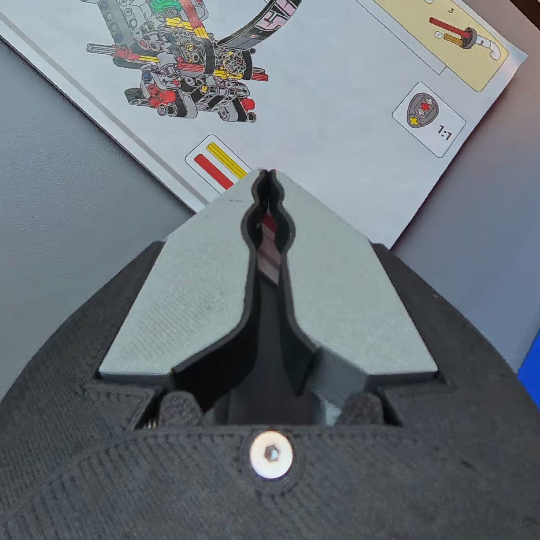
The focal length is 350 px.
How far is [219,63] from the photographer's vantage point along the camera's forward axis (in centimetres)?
14.6

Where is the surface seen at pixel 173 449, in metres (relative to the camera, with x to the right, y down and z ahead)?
(-0.014, 0.024, 0.055)

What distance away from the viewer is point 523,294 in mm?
179

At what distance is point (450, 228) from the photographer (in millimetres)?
172

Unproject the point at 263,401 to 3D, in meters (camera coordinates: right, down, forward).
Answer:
(-0.002, 0.047, 0.144)

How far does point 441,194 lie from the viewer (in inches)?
6.81

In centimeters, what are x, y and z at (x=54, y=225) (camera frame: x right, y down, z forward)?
(-7.9, -1.8, 13.0)

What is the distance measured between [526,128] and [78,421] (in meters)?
0.24

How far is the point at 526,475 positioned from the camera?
0.188 ft

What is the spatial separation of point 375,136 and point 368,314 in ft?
0.38

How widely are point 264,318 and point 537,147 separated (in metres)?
0.18

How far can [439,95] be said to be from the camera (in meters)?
0.17

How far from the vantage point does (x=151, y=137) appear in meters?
0.14

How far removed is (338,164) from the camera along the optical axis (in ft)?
0.52

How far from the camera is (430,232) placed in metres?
0.17
